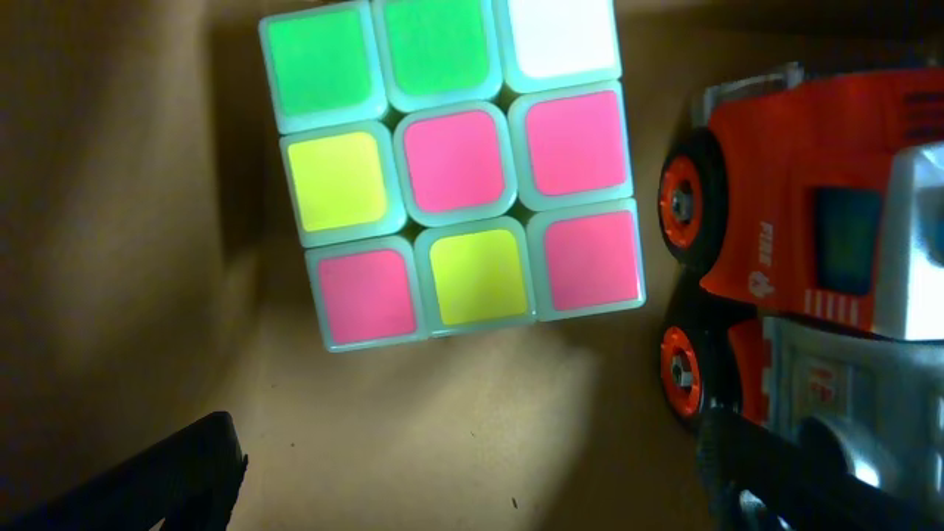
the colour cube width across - 2 cm
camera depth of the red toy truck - 9 cm
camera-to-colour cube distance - 8 cm
